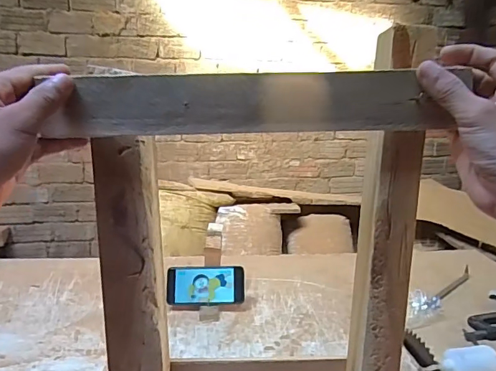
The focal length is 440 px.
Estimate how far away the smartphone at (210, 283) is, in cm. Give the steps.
Edges: (166, 286), (244, 286)
Actual size across the line of sight ≈ 16.7 cm
Size in pixels = 244 - 166 = 78 px
Distance = focal length × actual size / size in pixels = 440 × 16.7 / 78 = 94.2 cm
